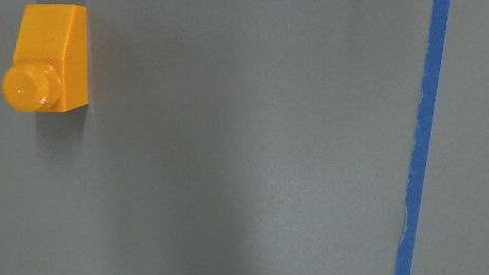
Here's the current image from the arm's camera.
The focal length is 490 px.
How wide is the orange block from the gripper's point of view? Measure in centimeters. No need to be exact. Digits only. 4
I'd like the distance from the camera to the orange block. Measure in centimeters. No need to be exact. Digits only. 27
